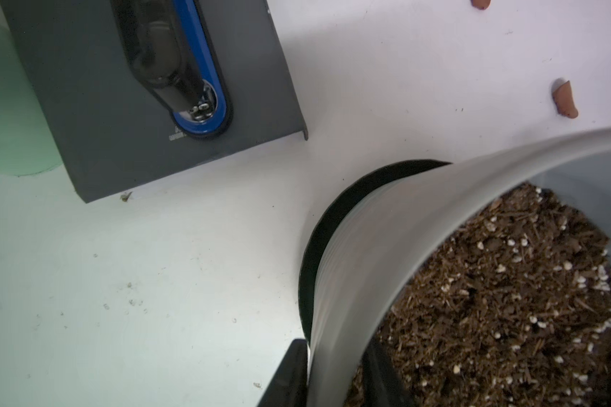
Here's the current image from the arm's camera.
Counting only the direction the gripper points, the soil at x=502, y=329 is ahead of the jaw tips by 5.3 cm.
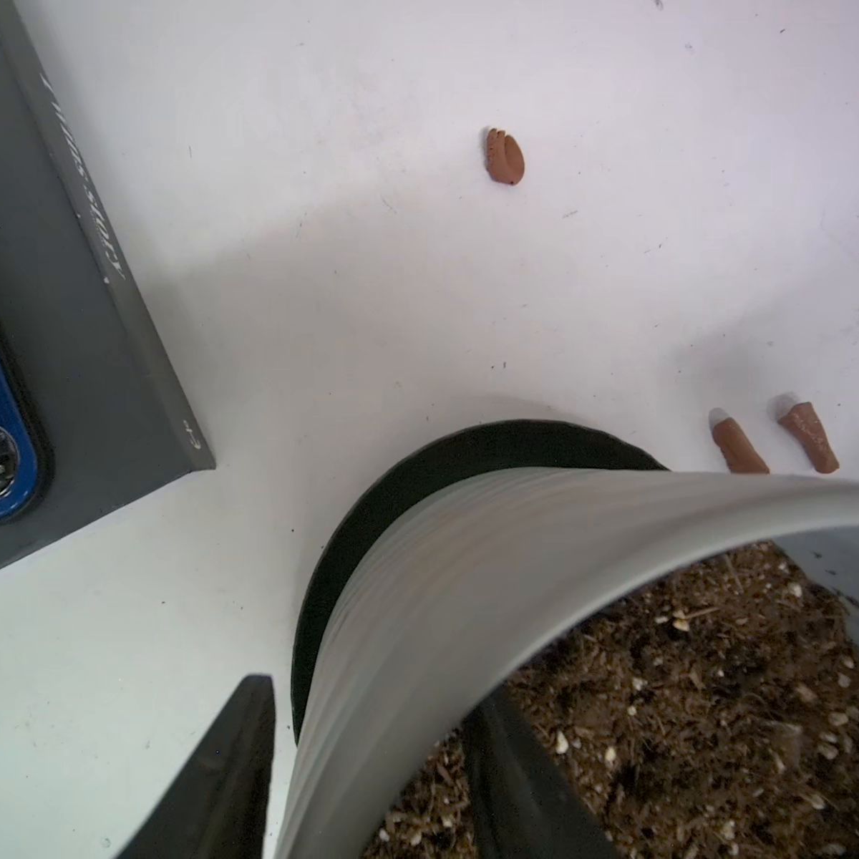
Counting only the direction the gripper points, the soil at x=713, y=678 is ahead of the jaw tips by 3.1 cm.
